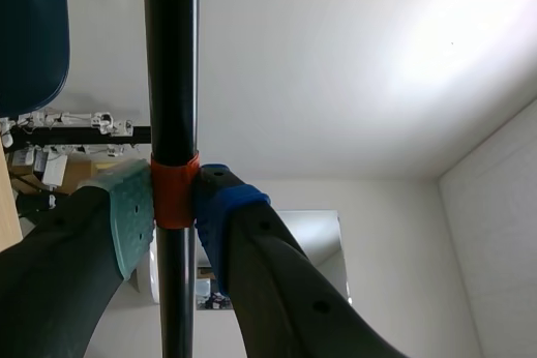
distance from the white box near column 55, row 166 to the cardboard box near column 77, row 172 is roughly 14 cm
